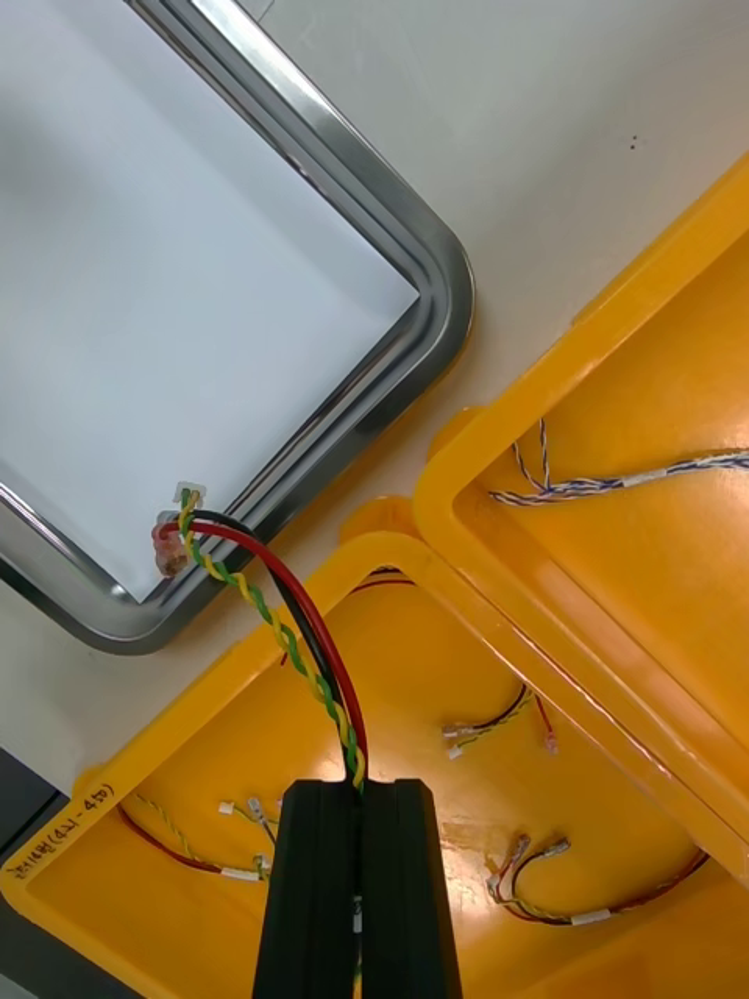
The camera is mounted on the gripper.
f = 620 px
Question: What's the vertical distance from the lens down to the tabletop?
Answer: 11 in.

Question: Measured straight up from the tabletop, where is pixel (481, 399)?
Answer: 0 in.

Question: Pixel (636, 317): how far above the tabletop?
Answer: 3 in.

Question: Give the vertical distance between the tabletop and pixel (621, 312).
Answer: 3 in.

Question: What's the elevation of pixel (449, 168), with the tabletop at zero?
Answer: 0 in.

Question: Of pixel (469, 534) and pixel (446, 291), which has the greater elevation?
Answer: Pixel (469, 534).

